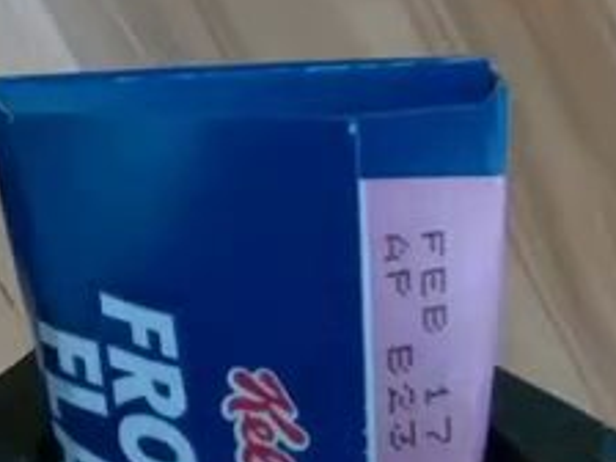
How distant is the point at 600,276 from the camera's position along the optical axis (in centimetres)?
31.4

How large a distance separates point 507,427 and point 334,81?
0.108ft

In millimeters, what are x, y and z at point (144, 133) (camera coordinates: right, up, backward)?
(-13, 7, -67)

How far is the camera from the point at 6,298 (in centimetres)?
29.0

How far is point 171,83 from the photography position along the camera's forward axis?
69mm

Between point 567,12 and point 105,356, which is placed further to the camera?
point 567,12

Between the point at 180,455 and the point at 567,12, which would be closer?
the point at 180,455

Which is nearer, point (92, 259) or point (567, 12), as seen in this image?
point (92, 259)

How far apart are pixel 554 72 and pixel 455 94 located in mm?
250

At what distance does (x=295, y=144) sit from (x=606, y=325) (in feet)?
0.884

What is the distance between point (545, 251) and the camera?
311 millimetres

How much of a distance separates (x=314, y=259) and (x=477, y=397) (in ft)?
0.062

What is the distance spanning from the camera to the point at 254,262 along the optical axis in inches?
2.68

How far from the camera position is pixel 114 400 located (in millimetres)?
72

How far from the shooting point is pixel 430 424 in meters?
0.074

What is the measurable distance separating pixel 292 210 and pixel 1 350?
25.0 cm

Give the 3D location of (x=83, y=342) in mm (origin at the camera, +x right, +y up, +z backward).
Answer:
(-18, -9, -71)

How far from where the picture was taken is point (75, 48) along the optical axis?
290 millimetres

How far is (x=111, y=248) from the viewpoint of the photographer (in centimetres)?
6.9

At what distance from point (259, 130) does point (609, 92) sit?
0.268 m

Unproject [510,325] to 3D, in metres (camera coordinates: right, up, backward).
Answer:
(0.065, -0.031, -0.312)
